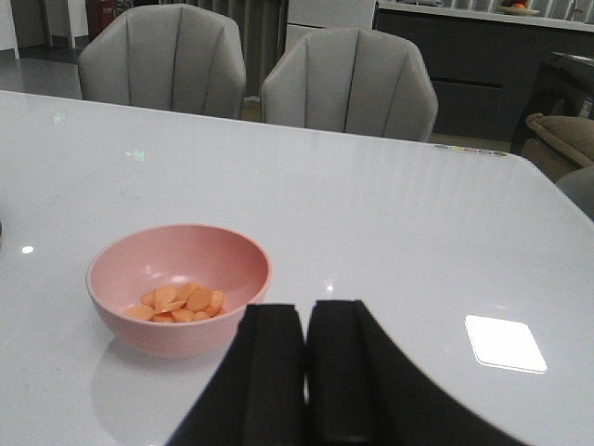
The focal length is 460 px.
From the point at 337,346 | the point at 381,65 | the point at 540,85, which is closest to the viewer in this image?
the point at 337,346

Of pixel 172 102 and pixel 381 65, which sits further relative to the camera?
pixel 172 102

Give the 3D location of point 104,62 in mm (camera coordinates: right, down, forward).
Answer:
(-539, -425, 1310)

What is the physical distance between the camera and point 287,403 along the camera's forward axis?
7.6 cm

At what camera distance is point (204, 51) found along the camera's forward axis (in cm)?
133.7

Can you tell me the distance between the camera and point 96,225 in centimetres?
50.3

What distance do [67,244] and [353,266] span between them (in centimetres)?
29.3

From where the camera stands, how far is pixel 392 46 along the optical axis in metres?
1.29

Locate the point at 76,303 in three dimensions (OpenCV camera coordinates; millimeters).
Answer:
(-184, 77, 390)

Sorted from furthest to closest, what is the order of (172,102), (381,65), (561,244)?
(172,102) > (381,65) > (561,244)

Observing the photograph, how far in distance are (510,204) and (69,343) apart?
0.60 meters

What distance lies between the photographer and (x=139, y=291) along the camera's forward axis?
383 mm

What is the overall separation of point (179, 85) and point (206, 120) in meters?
0.56

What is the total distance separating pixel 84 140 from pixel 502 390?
2.221ft

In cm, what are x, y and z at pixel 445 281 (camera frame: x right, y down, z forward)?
(15.7, 7.1, 47.6)

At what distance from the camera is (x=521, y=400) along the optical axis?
34.4cm

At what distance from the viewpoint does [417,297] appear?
444mm

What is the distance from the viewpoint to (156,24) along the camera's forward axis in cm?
135.8

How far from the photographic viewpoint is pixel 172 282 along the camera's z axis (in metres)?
0.40

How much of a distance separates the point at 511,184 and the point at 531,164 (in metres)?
0.14

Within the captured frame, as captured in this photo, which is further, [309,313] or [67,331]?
[309,313]

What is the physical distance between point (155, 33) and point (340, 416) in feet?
4.79
